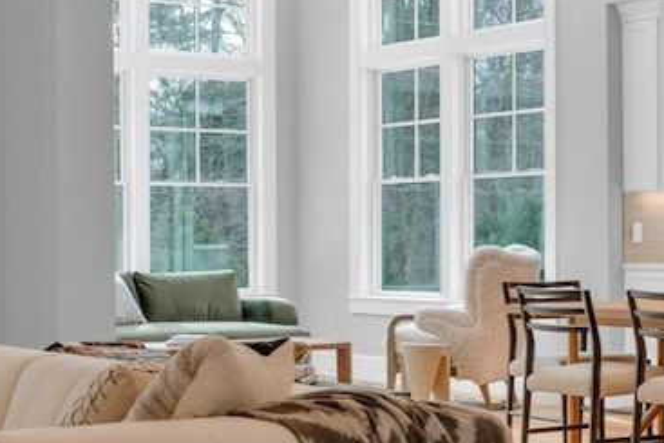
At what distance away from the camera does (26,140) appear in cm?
667

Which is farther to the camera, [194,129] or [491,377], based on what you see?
[194,129]

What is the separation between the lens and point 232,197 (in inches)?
461

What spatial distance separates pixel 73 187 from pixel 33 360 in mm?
2400

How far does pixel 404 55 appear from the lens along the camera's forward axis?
11.1m

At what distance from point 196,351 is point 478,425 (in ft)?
2.06

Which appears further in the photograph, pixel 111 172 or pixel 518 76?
pixel 518 76

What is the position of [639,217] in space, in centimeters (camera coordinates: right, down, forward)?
(183, -2, 945)

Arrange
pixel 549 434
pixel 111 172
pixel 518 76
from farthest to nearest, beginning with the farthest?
pixel 518 76 → pixel 549 434 → pixel 111 172

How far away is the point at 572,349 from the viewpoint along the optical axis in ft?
23.8

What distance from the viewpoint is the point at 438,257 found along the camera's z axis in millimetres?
10963

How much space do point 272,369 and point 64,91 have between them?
333 cm

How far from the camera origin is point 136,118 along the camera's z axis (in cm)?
1117

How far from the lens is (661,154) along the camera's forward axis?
9234 millimetres

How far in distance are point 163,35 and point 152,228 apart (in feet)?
4.57

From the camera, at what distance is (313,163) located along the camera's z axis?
38.8ft

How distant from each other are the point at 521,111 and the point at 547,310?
137 inches

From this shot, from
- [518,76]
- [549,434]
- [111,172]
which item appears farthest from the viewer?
[518,76]

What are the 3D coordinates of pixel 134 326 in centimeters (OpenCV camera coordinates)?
(-125, 66, 994)

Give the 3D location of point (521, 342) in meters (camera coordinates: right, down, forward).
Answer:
(1.12, 0.72, 9.34)

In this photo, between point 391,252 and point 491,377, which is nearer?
point 491,377

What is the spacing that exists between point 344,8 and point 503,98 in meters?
1.71

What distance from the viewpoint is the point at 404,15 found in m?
11.2
